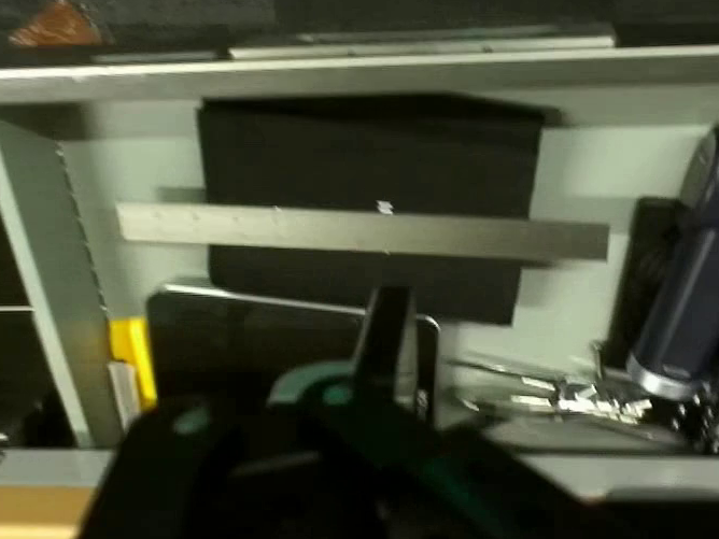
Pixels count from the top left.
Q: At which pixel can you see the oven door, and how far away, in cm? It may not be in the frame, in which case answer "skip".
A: skip
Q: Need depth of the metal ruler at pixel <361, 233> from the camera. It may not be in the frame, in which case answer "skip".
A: The camera sees the metal ruler at pixel <361, 233> at a depth of 50.4 cm.
